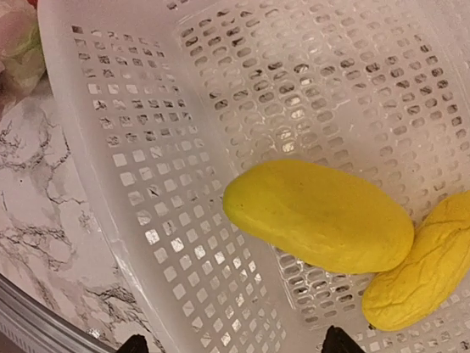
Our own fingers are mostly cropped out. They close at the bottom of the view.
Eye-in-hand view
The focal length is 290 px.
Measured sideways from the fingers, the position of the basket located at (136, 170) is 4.8 centimetres to the left.
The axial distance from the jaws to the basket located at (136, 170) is 7.5 centimetres.
